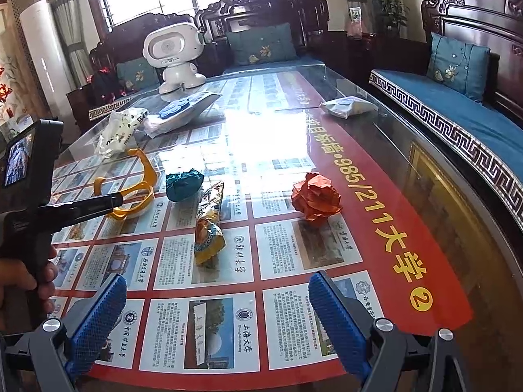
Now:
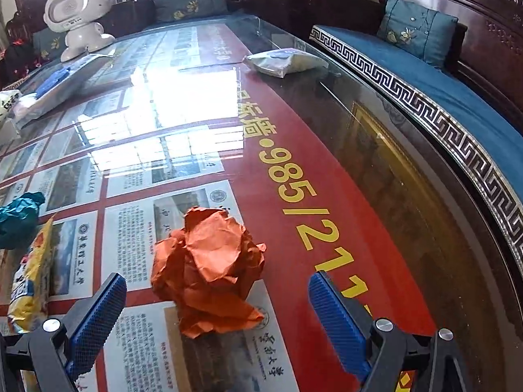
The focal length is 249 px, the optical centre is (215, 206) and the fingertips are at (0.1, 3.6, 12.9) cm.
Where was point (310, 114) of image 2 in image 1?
[371, 147]
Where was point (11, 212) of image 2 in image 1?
[190, 174]
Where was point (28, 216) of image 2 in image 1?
[201, 179]
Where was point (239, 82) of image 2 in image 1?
[319, 122]
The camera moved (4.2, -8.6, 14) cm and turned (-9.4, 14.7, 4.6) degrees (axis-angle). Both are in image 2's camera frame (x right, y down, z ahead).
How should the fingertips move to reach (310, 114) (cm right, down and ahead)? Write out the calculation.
Same point in image 1: (371, 147)
Lens distortion: too large to triangulate
Depth ≈ 23.7 cm
Right of the camera ≈ 10.0 cm
Down from the camera ≈ -9.7 cm
Offset = (right, down, depth) - fingertips = (10.0, -9.7, 23.7) - (0.1, 3.6, 12.9) = (9.9, -13.3, 10.8) cm
Between the fingers? no
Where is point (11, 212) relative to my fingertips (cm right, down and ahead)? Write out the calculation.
Same point in image 1: (190, 174)
Lens distortion: too large to triangulate
Depth ≈ 13.9 cm
Right of the camera ≈ -15.3 cm
Down from the camera ≈ 0.5 cm
Offset = (right, down, depth) - fingertips = (-15.3, 0.5, 13.9) - (0.1, 3.6, 12.9) = (-15.4, -3.1, 1.0) cm
Between the fingers? no
